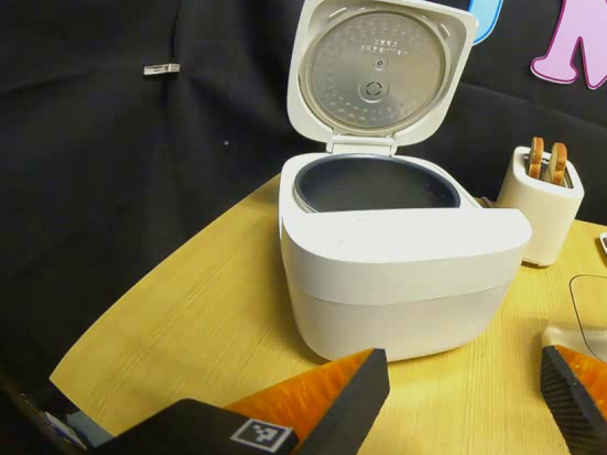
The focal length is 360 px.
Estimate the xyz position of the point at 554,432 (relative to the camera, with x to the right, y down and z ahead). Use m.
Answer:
(0.222, 0.262, 0.244)

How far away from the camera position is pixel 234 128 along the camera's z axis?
915 mm

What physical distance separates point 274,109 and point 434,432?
2.731ft

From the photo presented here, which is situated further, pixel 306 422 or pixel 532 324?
pixel 532 324

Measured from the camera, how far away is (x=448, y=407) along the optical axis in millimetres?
306

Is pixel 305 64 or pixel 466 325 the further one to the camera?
pixel 305 64

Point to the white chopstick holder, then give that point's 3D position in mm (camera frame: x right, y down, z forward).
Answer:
(543, 204), at (356, -36, 438)

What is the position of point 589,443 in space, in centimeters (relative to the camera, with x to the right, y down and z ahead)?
(7.0, 7.9, 6.0)

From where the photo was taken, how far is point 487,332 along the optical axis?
1.300 ft

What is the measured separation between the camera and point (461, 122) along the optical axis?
70.1 cm

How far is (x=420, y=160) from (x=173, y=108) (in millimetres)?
707

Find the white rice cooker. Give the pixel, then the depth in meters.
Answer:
(403, 264), 0.258 meters

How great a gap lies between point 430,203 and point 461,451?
13.87 inches

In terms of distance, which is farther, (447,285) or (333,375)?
(447,285)

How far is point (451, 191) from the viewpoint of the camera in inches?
16.66

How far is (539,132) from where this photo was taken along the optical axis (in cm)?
63.6

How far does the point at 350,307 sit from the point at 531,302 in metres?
0.33

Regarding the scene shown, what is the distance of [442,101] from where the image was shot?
1.509ft

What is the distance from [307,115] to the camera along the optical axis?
47.0cm
